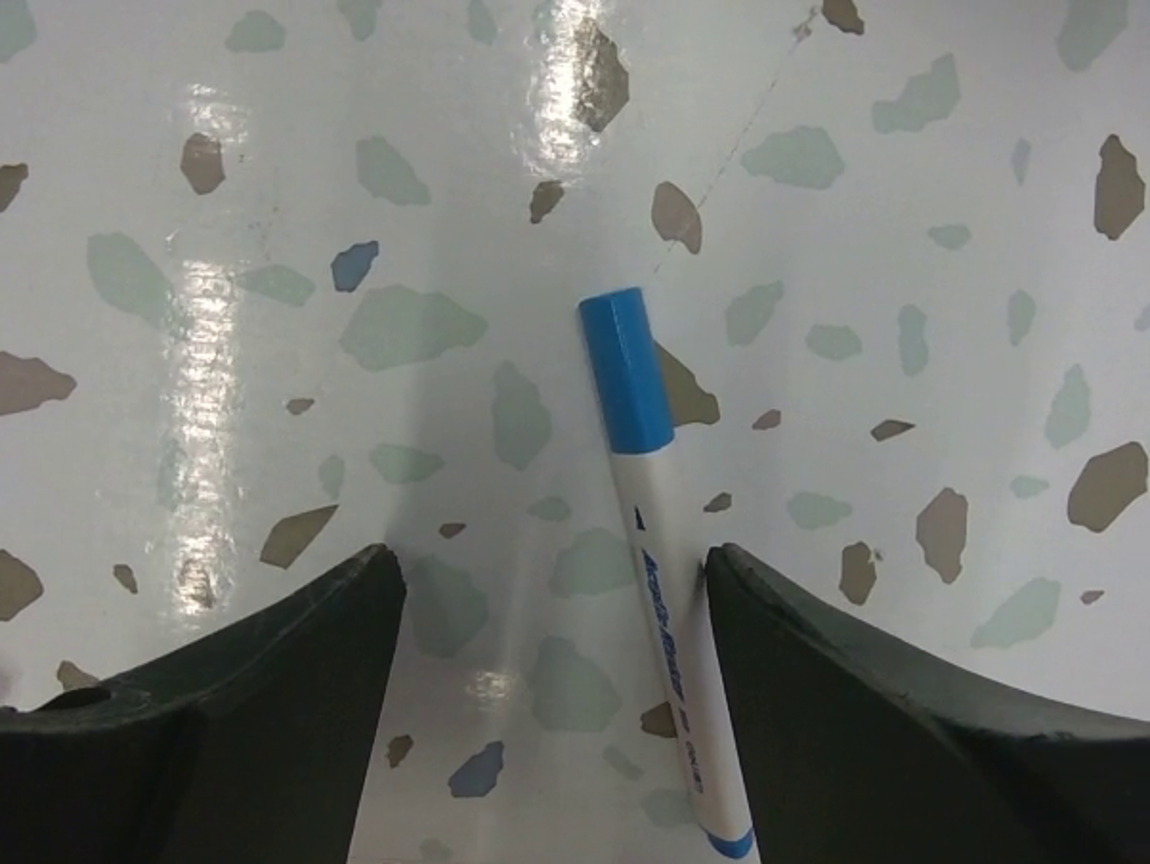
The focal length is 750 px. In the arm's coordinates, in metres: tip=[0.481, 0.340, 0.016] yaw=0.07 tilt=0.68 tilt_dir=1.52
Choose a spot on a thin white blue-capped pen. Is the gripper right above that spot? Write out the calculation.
Thin white blue-capped pen: at (663, 576)
Going straight down, the gripper lands at: (544, 552)
Offset right in the image ≈ 0.025 m
Offset up in the image ≈ -0.006 m
Image right, in the arm's axes = (cos(yaw), sin(yaw)) = (cos(0.07), sin(0.07)) = (0.998, 0.070)
Image up, in the arm's axes = (-sin(yaw), cos(yaw)) = (-0.070, 0.998)
Move = offset right * image right + offset up * image up = 0.025 * (0.998, 0.070) + (-0.006) * (-0.070, 0.998) = (0.025, -0.004) m
Target = tip + move = (0.481, 0.340) + (0.025, -0.004) = (0.506, 0.336) m
Length of the move = sqrt(0.025^2 + (-0.004)^2) = 0.025 m
Lined up (within 0.02 m)? 0.025 >= 0.02, so no
